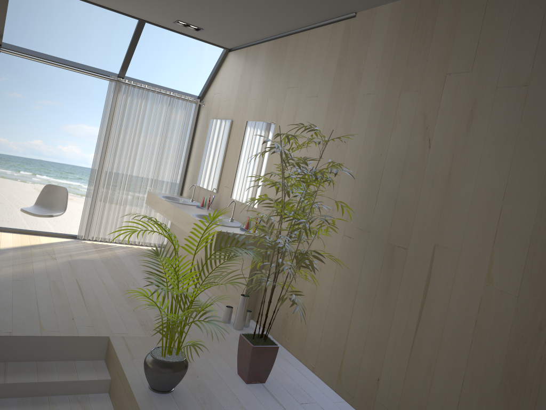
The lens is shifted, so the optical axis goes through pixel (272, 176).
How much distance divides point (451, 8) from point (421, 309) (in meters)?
1.83

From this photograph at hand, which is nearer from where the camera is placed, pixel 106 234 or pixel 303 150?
pixel 303 150

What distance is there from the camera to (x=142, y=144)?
6.15 meters

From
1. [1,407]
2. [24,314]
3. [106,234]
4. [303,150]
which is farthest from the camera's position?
[106,234]

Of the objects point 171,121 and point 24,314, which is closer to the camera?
point 24,314

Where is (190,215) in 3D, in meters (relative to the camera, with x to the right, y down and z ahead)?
(-0.82, 0.38, 4.67)

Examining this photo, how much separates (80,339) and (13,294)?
2.92 ft

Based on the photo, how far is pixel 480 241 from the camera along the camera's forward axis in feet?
8.12

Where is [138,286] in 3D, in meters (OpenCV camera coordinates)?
(-1.31, 1.07, 4.60)

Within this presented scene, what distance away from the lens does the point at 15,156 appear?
47.9 feet

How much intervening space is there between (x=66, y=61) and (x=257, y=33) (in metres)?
2.44

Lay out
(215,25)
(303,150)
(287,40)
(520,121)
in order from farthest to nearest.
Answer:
(215,25), (287,40), (303,150), (520,121)

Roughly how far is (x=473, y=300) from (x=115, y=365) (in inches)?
87.5

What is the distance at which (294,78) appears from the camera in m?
4.45

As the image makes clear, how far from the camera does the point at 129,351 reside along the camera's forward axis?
10.4 feet

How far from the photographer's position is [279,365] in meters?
3.45

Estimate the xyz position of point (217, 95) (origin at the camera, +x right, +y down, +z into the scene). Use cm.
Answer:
(-71, -104, 607)

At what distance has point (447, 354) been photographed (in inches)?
99.4

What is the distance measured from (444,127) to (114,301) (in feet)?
9.86

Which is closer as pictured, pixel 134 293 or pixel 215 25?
pixel 134 293

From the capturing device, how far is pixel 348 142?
3.58m

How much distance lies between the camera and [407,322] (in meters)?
2.79

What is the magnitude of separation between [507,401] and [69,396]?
2.51 meters
